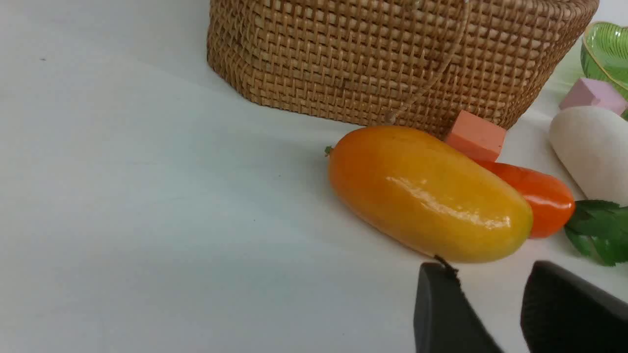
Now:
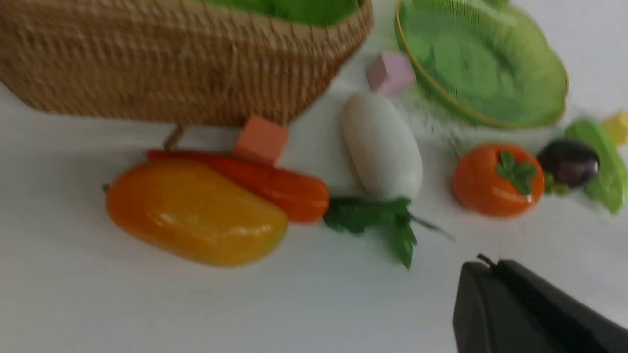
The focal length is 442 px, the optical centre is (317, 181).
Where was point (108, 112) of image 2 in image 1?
[315, 106]
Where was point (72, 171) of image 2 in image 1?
[279, 160]
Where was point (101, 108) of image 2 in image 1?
[309, 100]
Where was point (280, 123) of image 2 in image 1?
[493, 122]
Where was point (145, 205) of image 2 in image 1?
[376, 159]
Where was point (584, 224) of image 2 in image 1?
out of view
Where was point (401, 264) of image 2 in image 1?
out of view
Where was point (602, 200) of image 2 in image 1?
out of view
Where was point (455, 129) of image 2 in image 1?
out of view
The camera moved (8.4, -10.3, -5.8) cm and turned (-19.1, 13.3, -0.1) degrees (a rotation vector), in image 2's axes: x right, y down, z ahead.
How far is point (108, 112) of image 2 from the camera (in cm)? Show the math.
Same point in image 1: (315, 106)
Lens distortion: small
With the camera's turn undone = (315, 106) rotated by (19.1, -13.3, 0.1) degrees = (203, -67)
Parallax in y = -67 − 112 = -179 px
Pixels from centre = -67 − 181 = -248 px
Depth = (focal length × move down − pixels from centre × move ahead) ÷ parallax = (442 × (-10.3) − (-248) × (-5.8)) ÷ (-179) = (-4552.6 − 1438.4) ÷ (-179) = -5991 ÷ (-179) = 33.5 cm
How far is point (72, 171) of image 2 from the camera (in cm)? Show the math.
Same point in image 1: (279, 160)
Lens distortion: small
With the camera's turn undone = (279, 160) rotated by (19.1, -13.3, 0.1) degrees = (163, -2)
Parallax in y = -2 − 171 = -173 px
Pixels from centre = -2 − 181 = -183 px
Depth = (focal length × move down − pixels from centre × move ahead) ÷ parallax = (442 × (-10.3) − (-183) × (-5.8)) ÷ (-173) = (-4552.6 − 1061.4) ÷ (-173) = -5614 ÷ (-173) = 32.5 cm
